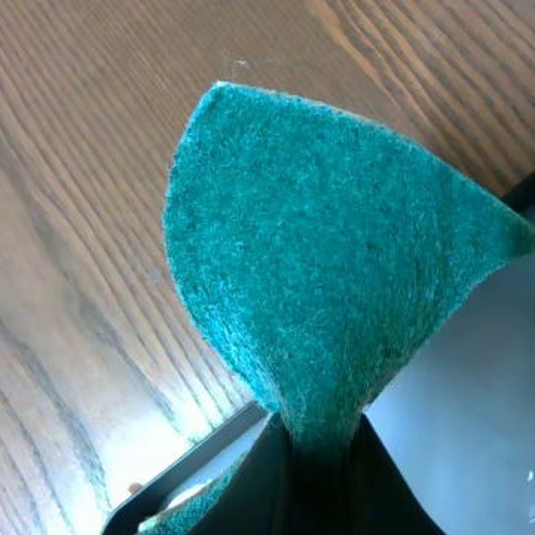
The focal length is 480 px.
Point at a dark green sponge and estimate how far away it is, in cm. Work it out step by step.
Position in the image: (336, 238)
Endpoints: (193, 117), (421, 343)
Span in the image = sqrt((421 - 193)**2 + (343 - 117)**2) = 321 px
Physical span ~ 5.9 cm
Distance = focal length * physical span / span in the image = 480 * 5.9 / 321 = 8.8 cm
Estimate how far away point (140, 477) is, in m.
0.231
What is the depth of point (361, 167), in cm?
8.7
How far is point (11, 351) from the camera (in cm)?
24.7
